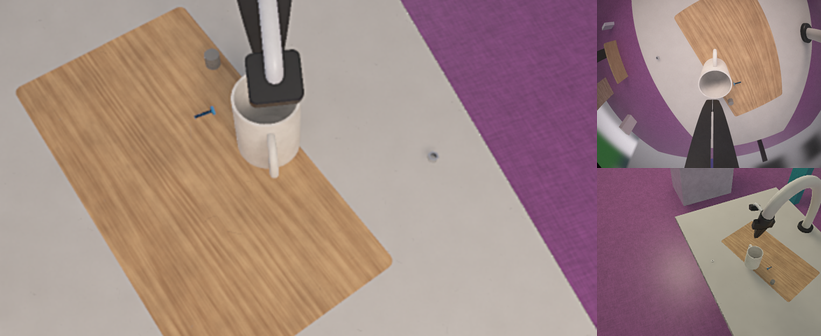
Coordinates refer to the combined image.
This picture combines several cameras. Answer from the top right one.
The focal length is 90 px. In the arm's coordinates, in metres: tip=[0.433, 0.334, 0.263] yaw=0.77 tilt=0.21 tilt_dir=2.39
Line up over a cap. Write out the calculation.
Cap: at (730, 101)
Where the gripper would land: (713, 62)
Offset right in the image ≈ 0.069 m
Offset up in the image ≈ -0.149 m
Image right, in the arm's axes = (cos(yaw), sin(yaw)) = (cos(0.77), sin(0.77)) = (0.718, 0.696)
Image up, in the arm's axes = (-sin(yaw), cos(yaw)) = (-0.696, 0.718)
Move = offset right × image right + offset up × image up = 0.069 × (0.718, 0.696) + (-0.149) × (-0.696, 0.718) = (0.153, -0.059) m
Goal = tip + move = (0.433, 0.334) + (0.153, -0.059) = (0.586, 0.275) m
Length of the move = √(0.153² + (-0.059)²) = 0.164 m
Lined up to begin with (within 0.02 m)? 0.164 ≥ 0.02, so no
